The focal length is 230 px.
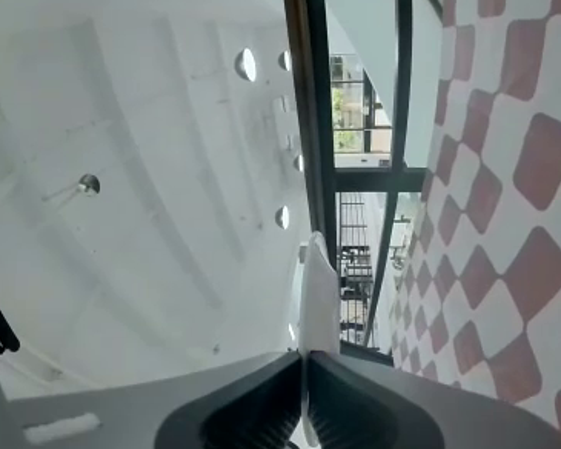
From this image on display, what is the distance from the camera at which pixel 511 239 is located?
0.620 ft

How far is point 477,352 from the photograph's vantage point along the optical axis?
229 mm

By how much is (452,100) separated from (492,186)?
18.6cm

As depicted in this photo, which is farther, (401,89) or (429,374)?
(401,89)

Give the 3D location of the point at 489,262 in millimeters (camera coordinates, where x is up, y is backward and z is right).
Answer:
(-45, -230, 269)

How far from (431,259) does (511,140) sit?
0.320 meters

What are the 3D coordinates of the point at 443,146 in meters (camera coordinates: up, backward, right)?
(0.153, -0.368, 0.300)

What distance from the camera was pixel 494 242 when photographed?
0.222 meters

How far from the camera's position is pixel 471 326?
0.844 ft

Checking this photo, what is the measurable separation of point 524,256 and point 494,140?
149mm

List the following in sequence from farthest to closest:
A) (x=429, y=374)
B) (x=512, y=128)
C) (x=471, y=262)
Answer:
1. (x=429, y=374)
2. (x=471, y=262)
3. (x=512, y=128)

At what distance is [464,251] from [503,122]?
0.653 ft

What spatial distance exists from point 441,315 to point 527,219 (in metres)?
0.282

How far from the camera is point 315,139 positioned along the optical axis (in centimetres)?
55.6

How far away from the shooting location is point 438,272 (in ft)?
1.300

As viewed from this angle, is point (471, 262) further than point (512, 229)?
Yes

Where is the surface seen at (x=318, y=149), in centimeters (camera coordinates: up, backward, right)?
(18.9, -57.3, 9.4)

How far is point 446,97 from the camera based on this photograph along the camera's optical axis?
1.089ft

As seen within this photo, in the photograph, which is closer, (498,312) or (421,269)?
(498,312)

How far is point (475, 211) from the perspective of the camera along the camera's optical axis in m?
0.268

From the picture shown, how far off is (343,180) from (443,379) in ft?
1.727

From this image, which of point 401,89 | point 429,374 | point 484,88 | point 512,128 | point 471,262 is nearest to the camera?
point 512,128

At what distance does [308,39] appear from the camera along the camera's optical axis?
0.425m
